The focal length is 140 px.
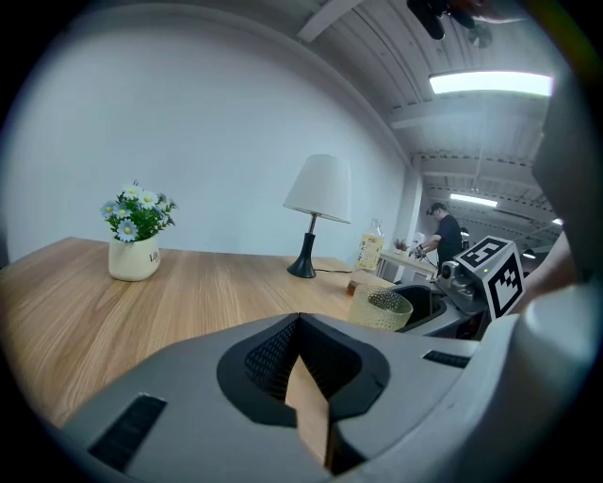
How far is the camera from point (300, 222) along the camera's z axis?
1.31 m

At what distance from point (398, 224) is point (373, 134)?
1814 millimetres

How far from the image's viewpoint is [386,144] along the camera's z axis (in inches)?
72.52

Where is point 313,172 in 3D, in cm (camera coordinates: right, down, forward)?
(3.1, -17.8, 36.1)

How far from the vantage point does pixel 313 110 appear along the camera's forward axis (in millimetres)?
1089

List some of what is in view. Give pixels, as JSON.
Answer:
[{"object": "cup", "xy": [380, 308]}]

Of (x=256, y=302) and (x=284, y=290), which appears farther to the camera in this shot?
(x=284, y=290)

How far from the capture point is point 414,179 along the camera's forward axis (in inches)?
94.32

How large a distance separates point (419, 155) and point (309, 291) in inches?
148.68

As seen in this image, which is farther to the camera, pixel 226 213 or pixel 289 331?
pixel 226 213

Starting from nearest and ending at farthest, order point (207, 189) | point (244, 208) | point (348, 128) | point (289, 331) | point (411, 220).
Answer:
point (289, 331), point (207, 189), point (244, 208), point (348, 128), point (411, 220)

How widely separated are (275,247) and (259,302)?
983 mm

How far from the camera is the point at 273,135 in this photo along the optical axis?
0.98 m

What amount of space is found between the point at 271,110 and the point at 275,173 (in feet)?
1.75

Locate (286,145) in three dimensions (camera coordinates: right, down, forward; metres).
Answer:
(-0.125, -0.775, 1.064)

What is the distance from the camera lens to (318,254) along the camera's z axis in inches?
60.38

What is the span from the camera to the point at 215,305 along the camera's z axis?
21.6cm

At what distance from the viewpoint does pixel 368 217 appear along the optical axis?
75.71 inches
